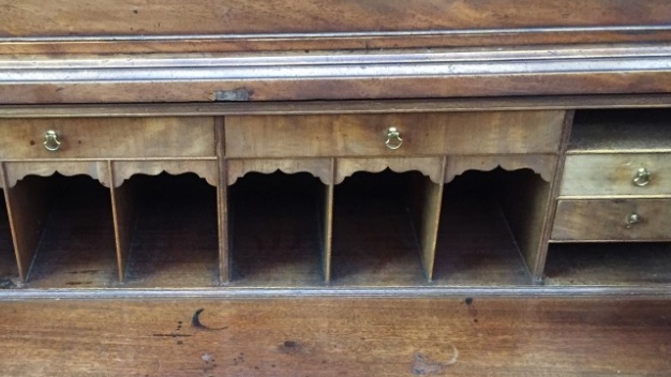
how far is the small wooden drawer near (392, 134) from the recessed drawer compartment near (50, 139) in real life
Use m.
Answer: 0.32
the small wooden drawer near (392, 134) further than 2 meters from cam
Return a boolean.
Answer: False
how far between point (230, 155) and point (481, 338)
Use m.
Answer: 0.30
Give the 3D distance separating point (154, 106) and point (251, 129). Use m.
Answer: 0.09
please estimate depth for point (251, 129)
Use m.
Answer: 1.28
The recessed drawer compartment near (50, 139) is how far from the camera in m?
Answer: 1.29
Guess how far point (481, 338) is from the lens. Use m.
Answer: 1.32
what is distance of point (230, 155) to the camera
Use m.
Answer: 1.30
